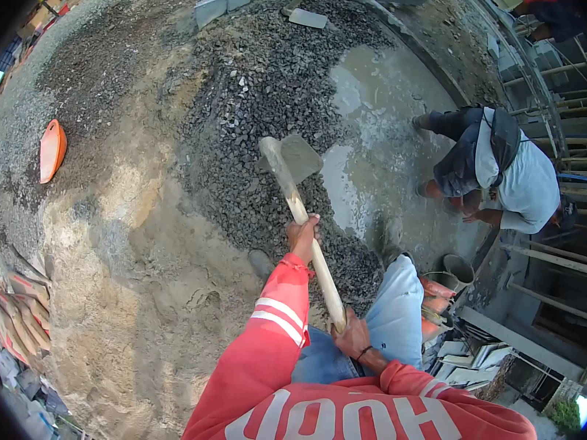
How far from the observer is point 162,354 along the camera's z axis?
1.076 metres

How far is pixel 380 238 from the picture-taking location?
48.64 inches

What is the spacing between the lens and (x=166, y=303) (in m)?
1.100

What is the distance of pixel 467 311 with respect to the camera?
1.677 meters

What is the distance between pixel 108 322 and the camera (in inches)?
40.70

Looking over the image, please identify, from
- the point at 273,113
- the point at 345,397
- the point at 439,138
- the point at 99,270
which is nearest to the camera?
the point at 345,397

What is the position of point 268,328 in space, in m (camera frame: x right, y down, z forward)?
(-0.048, 0.202, 0.383)

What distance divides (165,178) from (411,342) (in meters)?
1.433

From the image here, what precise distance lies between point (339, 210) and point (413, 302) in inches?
27.40

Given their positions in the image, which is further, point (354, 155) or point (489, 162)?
point (354, 155)

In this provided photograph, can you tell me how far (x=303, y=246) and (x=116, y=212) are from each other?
49.20 inches

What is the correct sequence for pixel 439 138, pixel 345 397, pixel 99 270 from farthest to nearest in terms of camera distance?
pixel 439 138, pixel 99 270, pixel 345 397

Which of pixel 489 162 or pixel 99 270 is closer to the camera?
pixel 489 162

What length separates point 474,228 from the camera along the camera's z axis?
147.6 centimetres

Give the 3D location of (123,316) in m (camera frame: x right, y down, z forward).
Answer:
(-1.104, 0.614, 1.045)

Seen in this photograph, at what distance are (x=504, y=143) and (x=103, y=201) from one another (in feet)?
6.797

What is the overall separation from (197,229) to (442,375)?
287.7 cm

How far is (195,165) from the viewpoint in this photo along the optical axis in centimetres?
113.1

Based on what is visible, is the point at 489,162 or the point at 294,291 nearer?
the point at 294,291

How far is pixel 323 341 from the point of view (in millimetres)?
573

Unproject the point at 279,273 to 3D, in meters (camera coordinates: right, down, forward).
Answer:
(-0.030, 0.114, 0.473)

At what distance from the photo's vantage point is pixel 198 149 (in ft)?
3.604

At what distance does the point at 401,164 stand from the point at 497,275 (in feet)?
7.503
